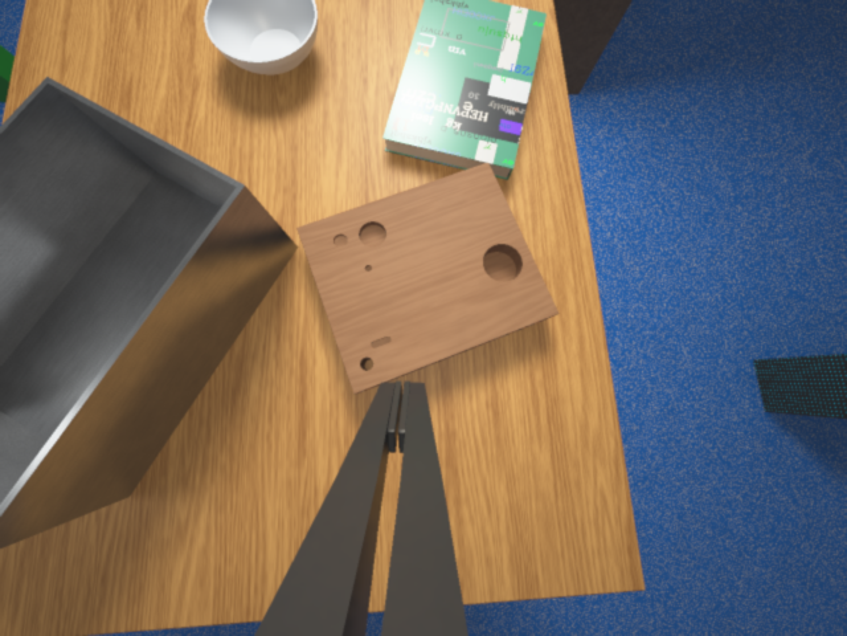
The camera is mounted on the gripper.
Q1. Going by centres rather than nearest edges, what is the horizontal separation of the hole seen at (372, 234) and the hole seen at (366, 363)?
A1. 5 inches

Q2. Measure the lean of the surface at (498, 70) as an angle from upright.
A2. 90°

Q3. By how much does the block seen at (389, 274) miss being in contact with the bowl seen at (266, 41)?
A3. 7 inches

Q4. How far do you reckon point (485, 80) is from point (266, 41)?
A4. 11 inches

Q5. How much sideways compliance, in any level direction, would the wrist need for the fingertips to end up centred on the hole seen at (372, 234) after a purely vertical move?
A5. 6 inches

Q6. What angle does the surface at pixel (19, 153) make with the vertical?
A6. 0°

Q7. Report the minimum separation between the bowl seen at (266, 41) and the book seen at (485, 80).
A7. 4 inches

